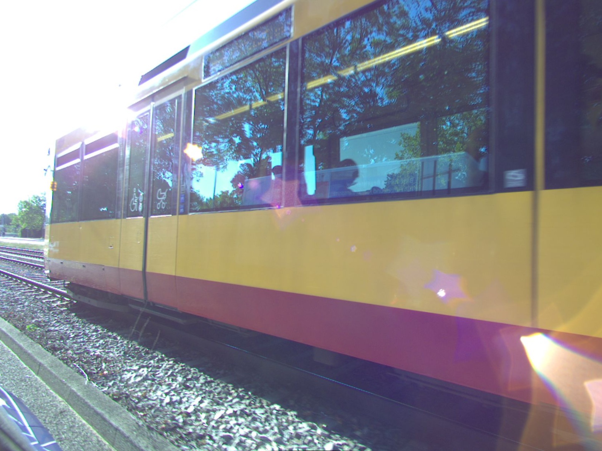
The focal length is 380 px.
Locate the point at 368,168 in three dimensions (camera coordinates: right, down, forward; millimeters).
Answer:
(466, -384, 2564)

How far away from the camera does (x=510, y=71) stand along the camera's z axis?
1.80 metres

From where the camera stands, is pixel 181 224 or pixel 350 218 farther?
pixel 181 224

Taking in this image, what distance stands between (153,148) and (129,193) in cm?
89

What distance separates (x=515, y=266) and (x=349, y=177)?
115 centimetres

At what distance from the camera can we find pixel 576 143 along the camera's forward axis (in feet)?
5.34

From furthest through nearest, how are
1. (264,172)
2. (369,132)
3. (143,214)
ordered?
(143,214) → (264,172) → (369,132)

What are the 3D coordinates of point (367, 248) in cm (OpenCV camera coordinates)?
(44, 15, 244)

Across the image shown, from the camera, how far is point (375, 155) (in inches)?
94.4

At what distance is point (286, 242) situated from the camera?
297cm

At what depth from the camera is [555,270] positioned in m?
1.71

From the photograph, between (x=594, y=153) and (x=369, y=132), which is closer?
(x=594, y=153)

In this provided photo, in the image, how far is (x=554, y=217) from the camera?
1726 mm

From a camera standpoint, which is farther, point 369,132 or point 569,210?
point 369,132

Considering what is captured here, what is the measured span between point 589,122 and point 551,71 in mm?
325

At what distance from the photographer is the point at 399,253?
89.3 inches

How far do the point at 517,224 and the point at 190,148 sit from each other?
3238 mm

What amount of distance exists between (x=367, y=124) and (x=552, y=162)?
112cm

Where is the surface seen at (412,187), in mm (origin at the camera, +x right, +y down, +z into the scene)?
(665, -220, 2203)

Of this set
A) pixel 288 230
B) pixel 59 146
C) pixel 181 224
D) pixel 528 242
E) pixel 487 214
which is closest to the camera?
pixel 528 242

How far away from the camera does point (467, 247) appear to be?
1994 mm

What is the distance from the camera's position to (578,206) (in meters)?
1.65

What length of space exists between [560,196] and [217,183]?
3.48 meters
